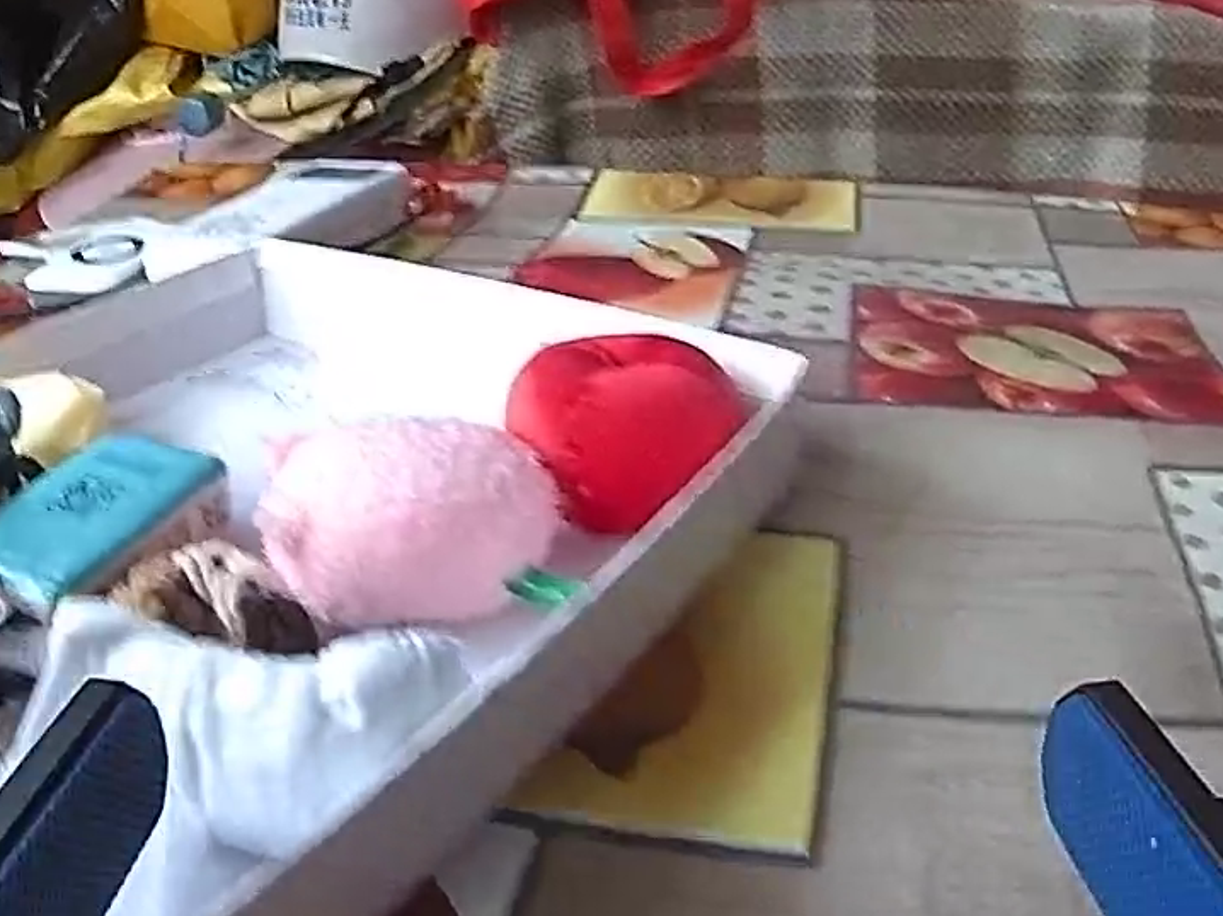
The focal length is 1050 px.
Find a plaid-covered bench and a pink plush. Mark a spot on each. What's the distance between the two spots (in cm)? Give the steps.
Plaid-covered bench: at (956, 80), depth ≈ 68.1 cm
Pink plush: at (411, 515), depth ≈ 24.0 cm
Offset in the image plane ≈ 37.7 cm
Depth offset = 68.1 − 24.0 = 44.1 cm
Straight-line distance = √(offset in the image plane² + depth offset²) = √(37.7² + 44.1²) = 58.0 cm
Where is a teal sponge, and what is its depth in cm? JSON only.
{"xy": [97, 515], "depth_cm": 25.1}
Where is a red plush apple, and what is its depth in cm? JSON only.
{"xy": [643, 423], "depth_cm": 27.5}
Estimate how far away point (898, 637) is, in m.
0.256
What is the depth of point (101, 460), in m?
0.275
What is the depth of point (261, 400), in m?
0.377
